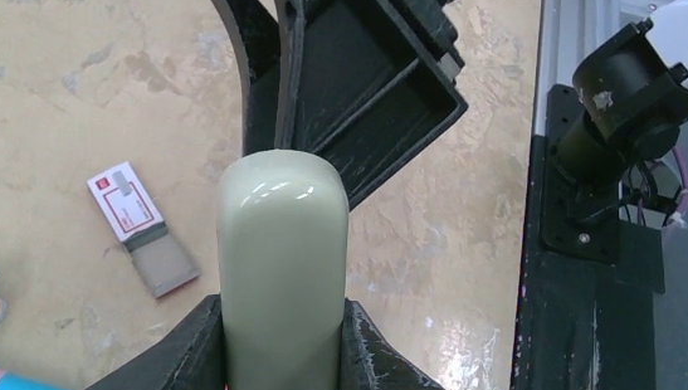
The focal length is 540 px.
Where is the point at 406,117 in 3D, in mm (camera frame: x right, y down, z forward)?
(22, -27, 192)

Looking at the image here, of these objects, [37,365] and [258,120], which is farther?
[37,365]

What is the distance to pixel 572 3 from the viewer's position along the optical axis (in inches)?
26.68

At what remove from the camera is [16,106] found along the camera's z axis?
19.26 inches

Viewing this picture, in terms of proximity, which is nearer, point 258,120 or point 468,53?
point 258,120

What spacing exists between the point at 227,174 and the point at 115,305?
34.6cm

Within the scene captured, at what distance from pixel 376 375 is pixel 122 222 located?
0.39 meters

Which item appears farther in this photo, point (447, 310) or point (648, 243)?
point (648, 243)

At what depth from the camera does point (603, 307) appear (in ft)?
1.52

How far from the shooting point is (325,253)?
0.11 meters

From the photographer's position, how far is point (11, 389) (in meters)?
0.33

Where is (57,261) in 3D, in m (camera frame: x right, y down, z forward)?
(-0.231, 0.053, 0.419)

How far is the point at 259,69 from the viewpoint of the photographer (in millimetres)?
238

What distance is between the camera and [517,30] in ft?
2.11

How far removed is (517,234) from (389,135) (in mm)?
343

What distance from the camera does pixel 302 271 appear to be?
111 mm

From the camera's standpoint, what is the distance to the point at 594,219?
497 millimetres

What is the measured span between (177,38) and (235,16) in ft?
1.19

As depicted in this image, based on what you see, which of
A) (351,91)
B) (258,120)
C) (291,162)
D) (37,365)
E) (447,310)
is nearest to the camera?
(291,162)

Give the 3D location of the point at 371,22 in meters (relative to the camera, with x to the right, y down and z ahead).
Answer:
(0.009, -0.058, 0.184)

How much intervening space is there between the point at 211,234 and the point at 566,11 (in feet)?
1.64

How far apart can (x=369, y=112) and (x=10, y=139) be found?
419 millimetres

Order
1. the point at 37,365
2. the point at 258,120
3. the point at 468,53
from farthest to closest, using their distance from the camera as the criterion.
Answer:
the point at 468,53
the point at 37,365
the point at 258,120
